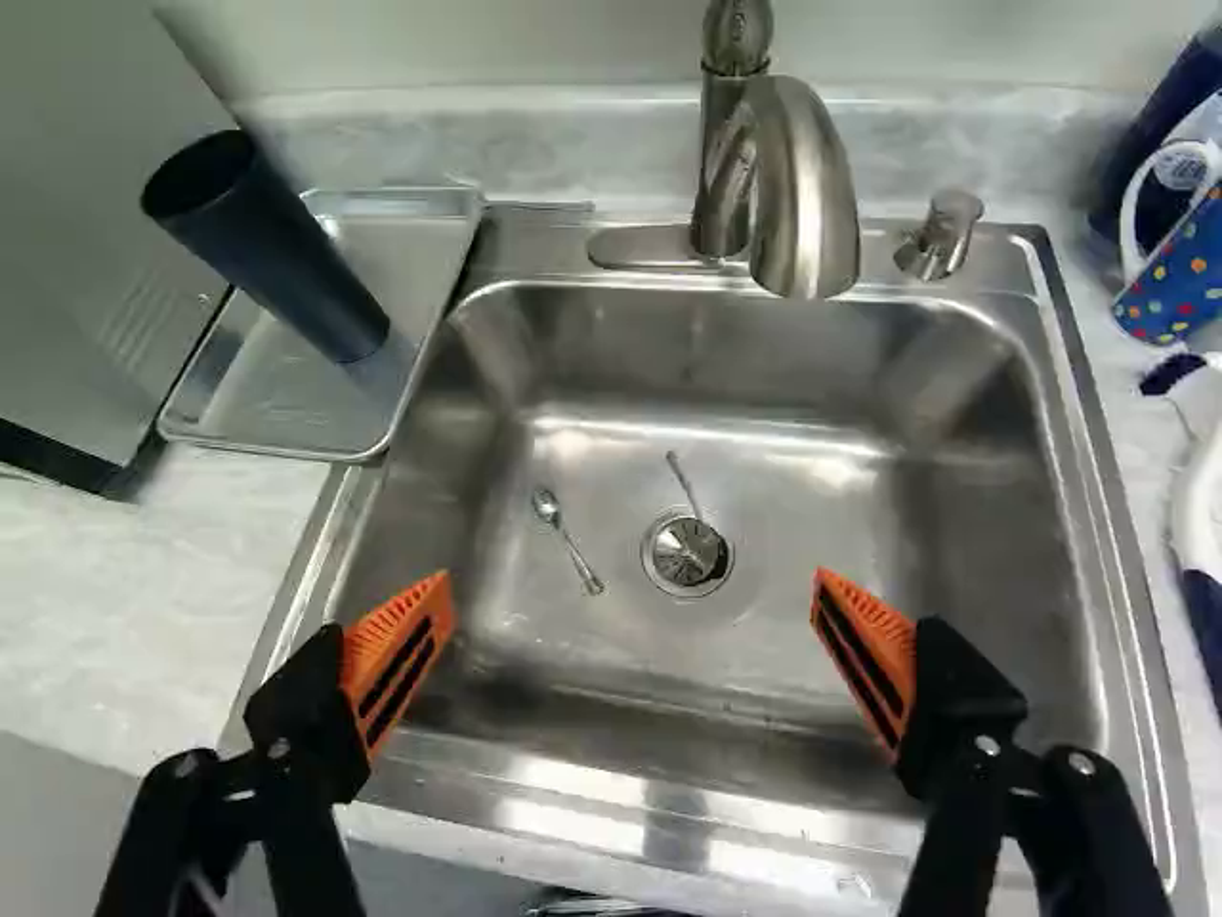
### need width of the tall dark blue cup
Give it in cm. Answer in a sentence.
I'd estimate 7.8 centimeters.

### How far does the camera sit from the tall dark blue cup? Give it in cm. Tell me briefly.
Roughly 33.7 centimeters.

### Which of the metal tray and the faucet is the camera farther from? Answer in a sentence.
The metal tray sits farther back.

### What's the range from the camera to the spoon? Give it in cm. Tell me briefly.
57.3 centimeters, roughly.

